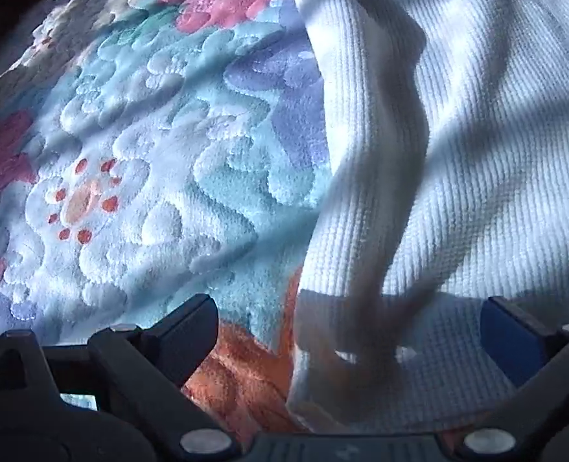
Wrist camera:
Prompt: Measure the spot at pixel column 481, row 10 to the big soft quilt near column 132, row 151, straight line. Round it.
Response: 20 cm

